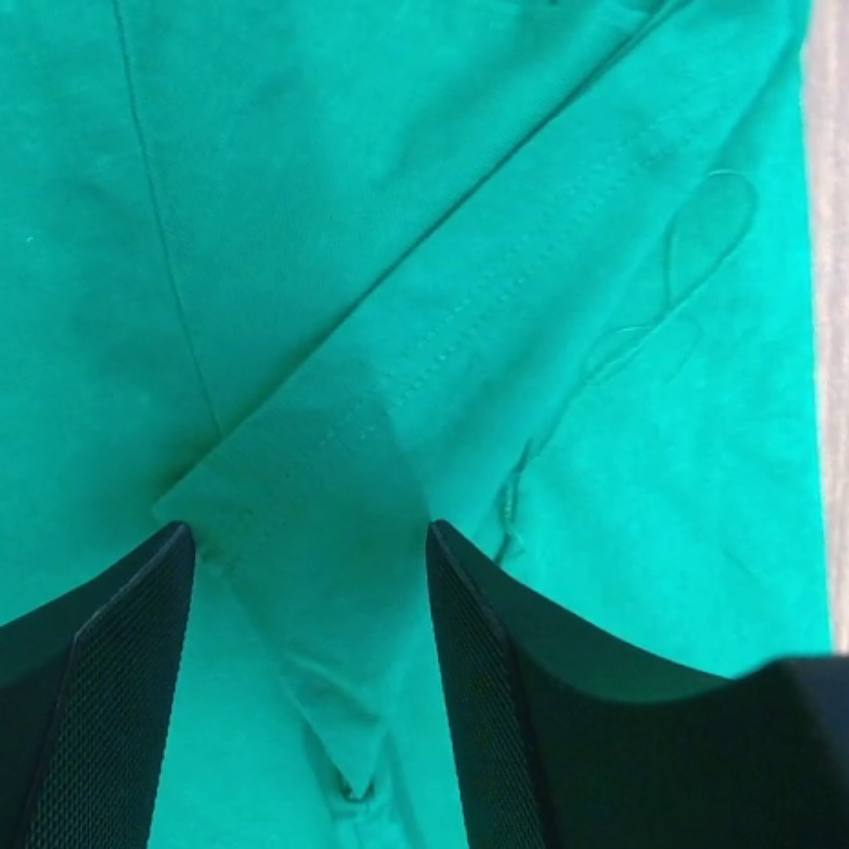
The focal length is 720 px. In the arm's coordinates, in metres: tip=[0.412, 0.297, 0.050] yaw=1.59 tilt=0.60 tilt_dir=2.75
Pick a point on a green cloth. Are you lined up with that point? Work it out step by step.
Green cloth: pixel (298, 278)
Spot straight below the gripper: (289, 504)
Gap right in the image ≈ 0.004 m
Gap up in the image ≈ 0.050 m
Image right, in the arm's axes = (cos(yaw), sin(yaw)) = (cos(1.59), sin(1.59)) = (-0.019, 1.000)
Image up, in the arm's axes = (-sin(yaw), cos(yaw)) = (-1.000, -0.019)
Move = gap right × image right + gap up × image up = 0.004 × (-0.019, 1.000) + 0.050 × (-1.000, -0.019) = (-0.050, 0.003) m
Target = tip + move = (0.412, 0.297) + (-0.050, 0.003) = (0.362, 0.300) m
Length of the move = √((-0.050)² + 0.003²) = 0.050 m
Lined up (within 0.02 m)? 0.050 ≥ 0.02, so no
